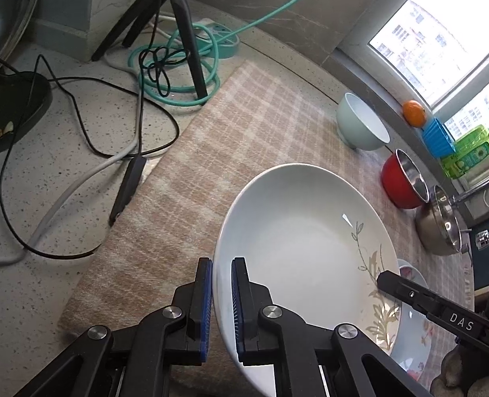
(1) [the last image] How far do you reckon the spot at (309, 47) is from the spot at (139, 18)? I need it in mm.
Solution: Around 361 mm
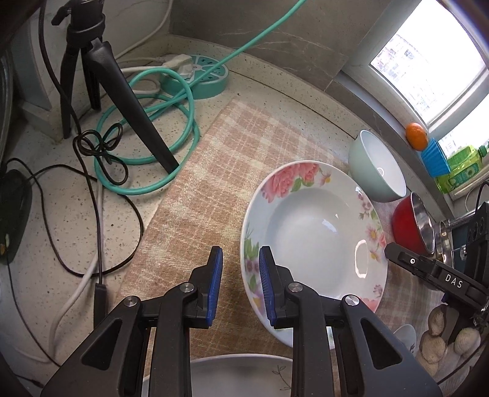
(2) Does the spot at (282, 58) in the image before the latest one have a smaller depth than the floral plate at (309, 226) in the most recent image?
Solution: No
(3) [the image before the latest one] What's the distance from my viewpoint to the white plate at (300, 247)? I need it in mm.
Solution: Around 180 mm
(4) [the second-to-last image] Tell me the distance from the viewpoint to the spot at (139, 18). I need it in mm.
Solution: Around 245 mm
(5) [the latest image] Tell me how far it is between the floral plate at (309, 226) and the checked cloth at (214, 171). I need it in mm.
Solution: Around 109 mm
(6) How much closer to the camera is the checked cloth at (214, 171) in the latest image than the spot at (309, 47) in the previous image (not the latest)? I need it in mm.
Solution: 275 mm
